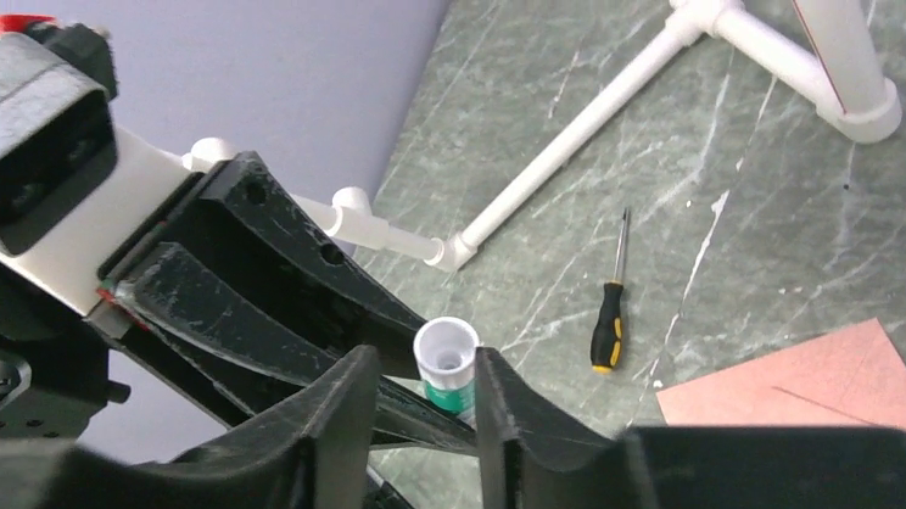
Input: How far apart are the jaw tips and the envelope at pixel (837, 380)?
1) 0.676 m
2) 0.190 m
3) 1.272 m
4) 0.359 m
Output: 4
